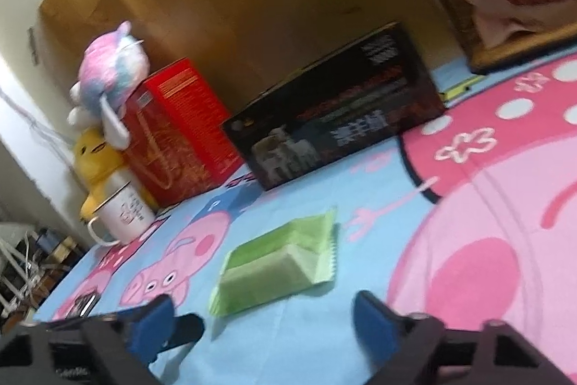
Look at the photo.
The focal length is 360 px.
distance from camera to the green wrapped snack seen at (278,267) in millimeters? No need to be exact. Leave out the unit.
194

Give me the longest visible dimension of the green wrapped snack seen at (278,267). Give it in millimeters. No need to be exact. Leave out the unit.
75

